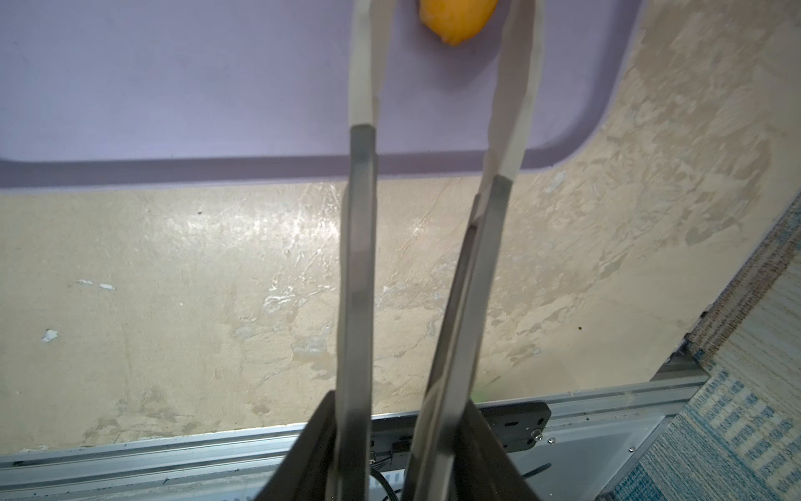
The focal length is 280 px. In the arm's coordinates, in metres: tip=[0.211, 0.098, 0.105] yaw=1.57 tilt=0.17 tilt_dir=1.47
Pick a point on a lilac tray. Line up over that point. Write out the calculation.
Lilac tray: at (176, 91)
Where the gripper would land: (373, 258)
Offset right in the picture ≈ -0.083 m
Offset up in the picture ≈ 0.089 m
Picture right, in the arm's axes = (cos(yaw), sin(yaw)) = (cos(1.57), sin(1.57)) = (0.001, 1.000)
Picture up, in the arm's axes = (-sin(yaw), cos(yaw)) = (-1.000, 0.001)
Move = offset right × picture right + offset up × picture up = -0.083 × (0.001, 1.000) + 0.089 × (-1.000, 0.001) = (-0.089, -0.083) m
New position = tip + move = (0.211, 0.098) + (-0.089, -0.083) = (0.122, 0.015) m
Distance to move = √((-0.089)² + (-0.083)²) = 0.122 m
Already lined up (within 0.02 m)? 0.122 ≥ 0.02, so no
